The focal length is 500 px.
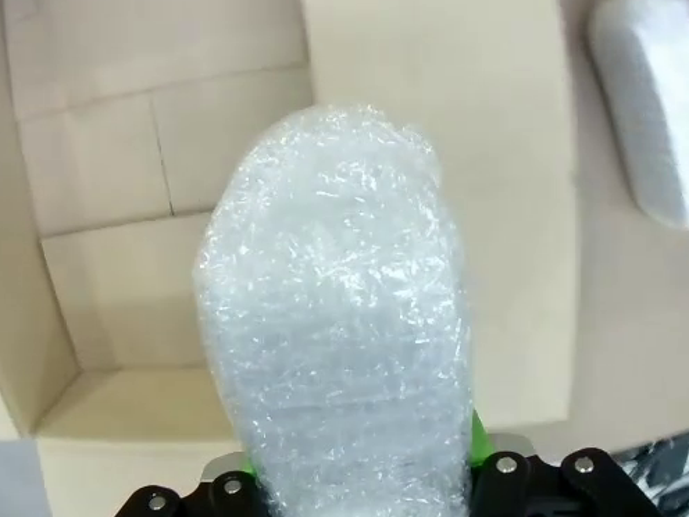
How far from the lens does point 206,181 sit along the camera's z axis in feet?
1.129

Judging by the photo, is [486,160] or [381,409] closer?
[381,409]

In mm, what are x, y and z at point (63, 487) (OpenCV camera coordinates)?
(-208, 168, 304)

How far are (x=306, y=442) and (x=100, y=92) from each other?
1.059 ft

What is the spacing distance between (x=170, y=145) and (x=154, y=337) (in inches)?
6.09

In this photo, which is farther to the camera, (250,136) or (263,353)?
(250,136)

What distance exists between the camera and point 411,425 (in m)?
0.101

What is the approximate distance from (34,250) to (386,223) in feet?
1.196

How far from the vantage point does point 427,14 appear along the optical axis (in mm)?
209

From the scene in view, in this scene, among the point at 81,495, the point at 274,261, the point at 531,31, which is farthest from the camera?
the point at 81,495

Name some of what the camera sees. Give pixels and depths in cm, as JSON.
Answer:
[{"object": "gripped bubble-wrapped clock", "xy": [339, 335], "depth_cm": 9.3}]

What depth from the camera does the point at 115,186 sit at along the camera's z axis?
0.346 meters

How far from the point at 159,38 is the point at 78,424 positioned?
11.29 inches

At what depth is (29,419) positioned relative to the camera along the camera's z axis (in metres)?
0.314

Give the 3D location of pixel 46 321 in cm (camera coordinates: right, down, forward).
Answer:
(-24.2, 5.0, 35.8)

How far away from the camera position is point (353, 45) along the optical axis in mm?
216

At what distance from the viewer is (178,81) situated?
12.69 inches

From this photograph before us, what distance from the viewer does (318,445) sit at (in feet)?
0.334
